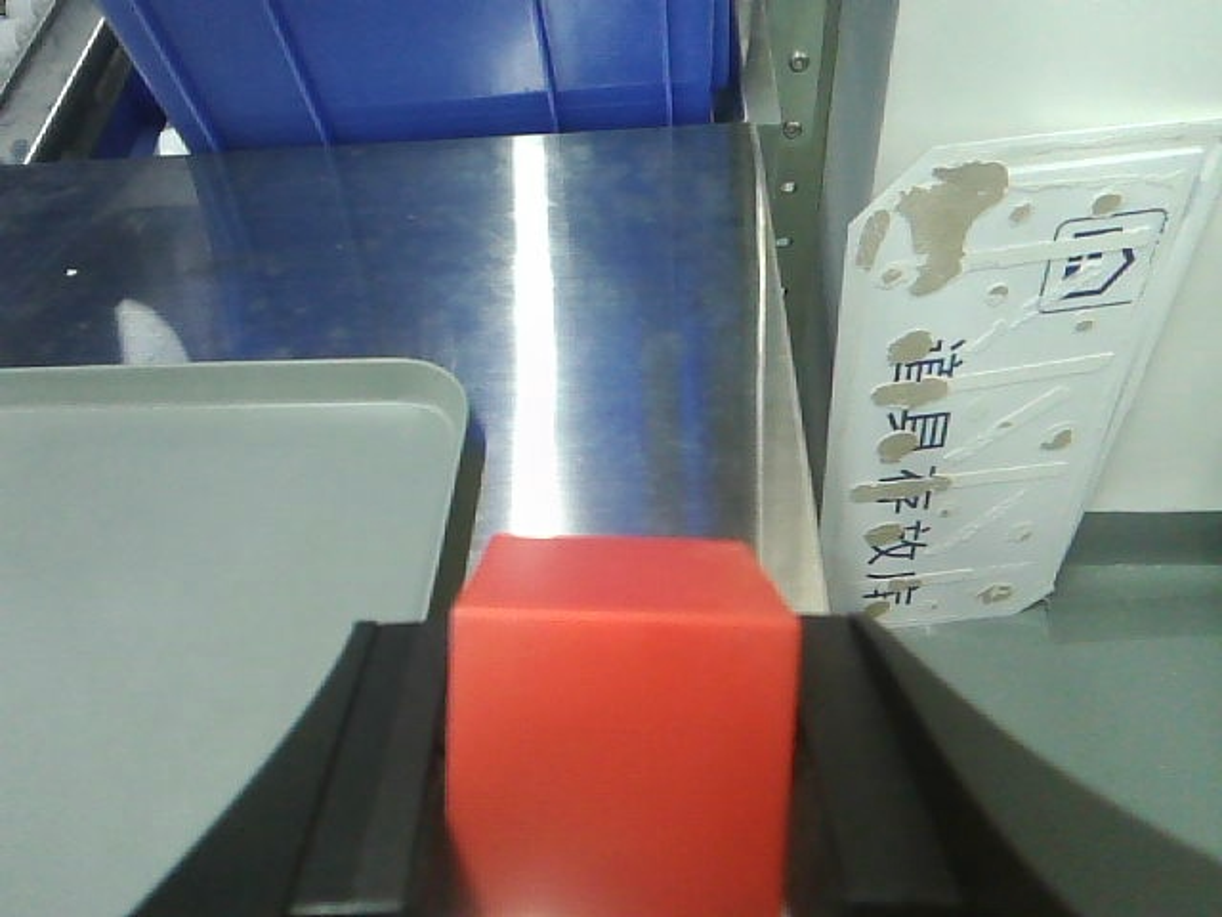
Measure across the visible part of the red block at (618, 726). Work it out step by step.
Actual size ≈ 3.2 cm
Endpoints: (449, 726), (793, 726)
Size in pixels = 793 - 449 = 344 px
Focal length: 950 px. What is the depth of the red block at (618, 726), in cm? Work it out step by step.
Distance = focal length * actual size / size in pixels = 950 * 3.2 / 344 = 8.8 cm
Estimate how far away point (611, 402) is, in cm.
38.1
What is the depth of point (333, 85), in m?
0.534
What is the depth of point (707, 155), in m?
0.497
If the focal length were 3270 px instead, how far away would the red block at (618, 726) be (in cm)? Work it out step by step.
Distance = focal length * actual size / size in pixels = 3270 * 3.2 / 344 = 30.4 cm
